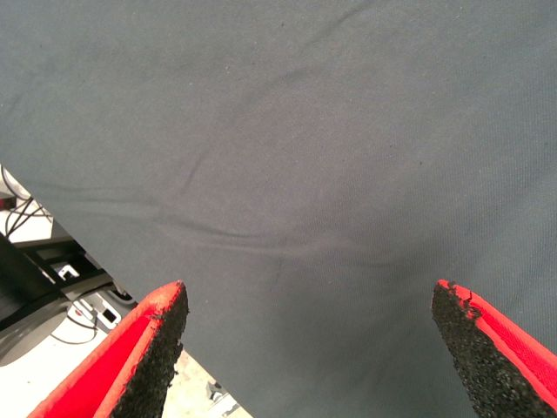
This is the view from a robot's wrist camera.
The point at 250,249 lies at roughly 0.20 metres from the camera.
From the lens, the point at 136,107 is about 0.20 metres away.
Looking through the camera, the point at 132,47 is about 0.19 metres away.
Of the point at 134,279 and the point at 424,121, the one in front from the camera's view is the point at 424,121.
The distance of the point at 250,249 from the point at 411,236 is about 0.09 metres.
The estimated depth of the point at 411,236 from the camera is 0.19 metres.
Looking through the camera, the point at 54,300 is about 0.48 metres away.
